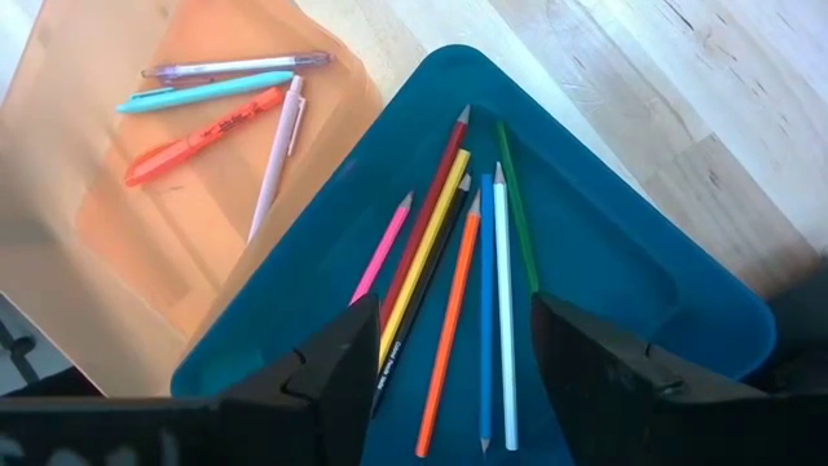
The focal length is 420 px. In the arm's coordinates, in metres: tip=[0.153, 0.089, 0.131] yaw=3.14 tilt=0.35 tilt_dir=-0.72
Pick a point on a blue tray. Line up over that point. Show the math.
Blue tray: at (647, 277)
Going straight down, the gripper lands at: (497, 238)
Offset right in the image: about 0.082 m
Offset up in the image: about -0.020 m
Image right, in the arm's axes = (cos(yaw), sin(yaw)) = (cos(3.14), sin(3.14)) = (-1.000, 0.002)
Image up, in the arm's axes = (-sin(yaw), cos(yaw)) = (-0.002, -1.000)
Move = offset right * image right + offset up * image up = 0.082 * (-1.000, 0.002) + (-0.020) * (-0.002, -1.000) = (-0.082, 0.020) m
New position = tip + move = (0.153, 0.089) + (-0.082, 0.020) = (0.071, 0.109) m
Distance to move = sqrt((-0.082)^2 + 0.020^2) = 0.084 m
Lined up already (within 0.02 m)? 0.084 >= 0.02, so no
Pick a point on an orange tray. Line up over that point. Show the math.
Orange tray: at (131, 246)
Going straight down, the gripper lands at: (497, 238)
Offset right in the image: about -0.279 m
Offset up in the image: about -0.017 m
Image right, in the arm's axes = (cos(yaw), sin(yaw)) = (cos(3.14), sin(3.14)) = (-1.000, 0.002)
Image up, in the arm's axes = (-sin(yaw), cos(yaw)) = (-0.002, -1.000)
Move = offset right * image right + offset up * image up = -0.279 * (-1.000, 0.002) + (-0.017) * (-0.002, -1.000) = (0.279, 0.016) m
New position = tip + move = (0.153, 0.089) + (0.279, 0.016) = (0.432, 0.105) m
Distance to move = sqrt(0.279^2 + 0.016^2) = 0.279 m
Lined up already (within 0.02 m)? 0.279 >= 0.02, so no
